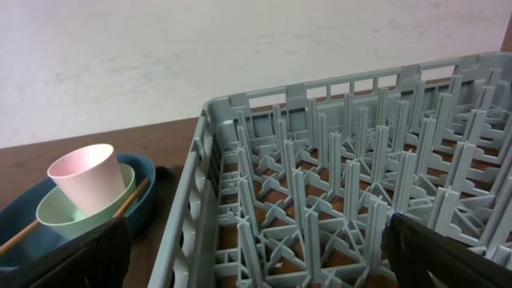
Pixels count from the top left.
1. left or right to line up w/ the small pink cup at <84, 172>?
Left for the small pink cup at <84, 172>.
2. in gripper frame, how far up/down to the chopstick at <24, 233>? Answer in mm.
The gripper should go 147 mm down.
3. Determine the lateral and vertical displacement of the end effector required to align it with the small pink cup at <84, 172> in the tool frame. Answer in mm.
Move 200 mm left and 86 mm down.
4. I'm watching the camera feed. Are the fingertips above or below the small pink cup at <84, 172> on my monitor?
The fingertips appear below the small pink cup at <84, 172> in the image.
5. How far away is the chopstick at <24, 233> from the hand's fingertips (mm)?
340 mm.
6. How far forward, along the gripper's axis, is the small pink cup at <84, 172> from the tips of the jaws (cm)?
Roughly 18.8 cm.
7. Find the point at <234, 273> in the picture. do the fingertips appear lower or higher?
In the picture, the fingertips appear higher than the point at <234, 273>.
